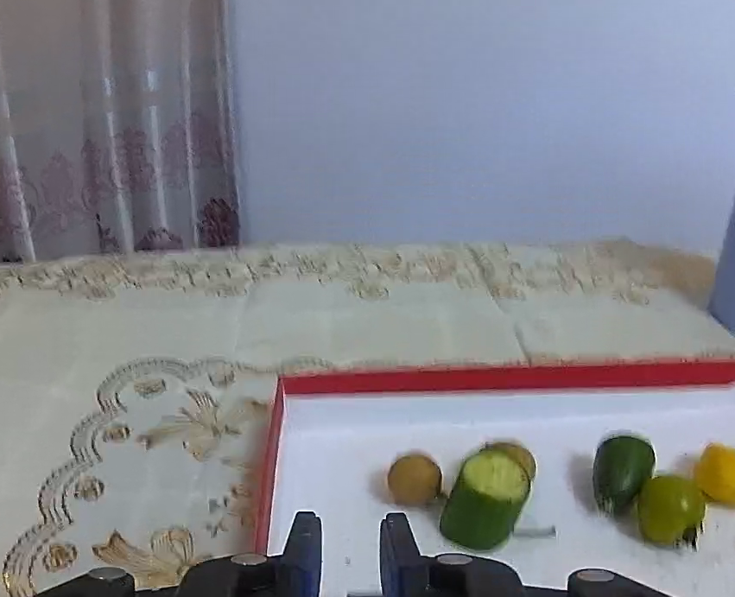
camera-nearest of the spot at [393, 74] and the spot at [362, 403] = spot at [362, 403]
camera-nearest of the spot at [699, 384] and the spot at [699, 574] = spot at [699, 574]
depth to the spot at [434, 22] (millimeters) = 1140
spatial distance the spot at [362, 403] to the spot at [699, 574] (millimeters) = 202
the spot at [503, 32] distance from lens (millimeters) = 1108
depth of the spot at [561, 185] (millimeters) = 1187
